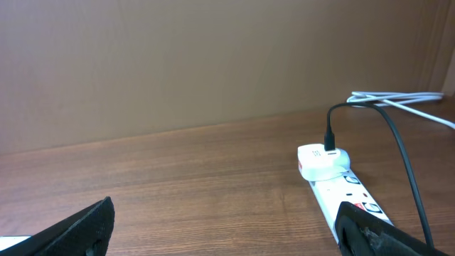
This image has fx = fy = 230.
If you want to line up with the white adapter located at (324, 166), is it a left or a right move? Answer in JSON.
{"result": "right"}

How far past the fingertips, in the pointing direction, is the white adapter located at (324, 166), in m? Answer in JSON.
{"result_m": 0.20}

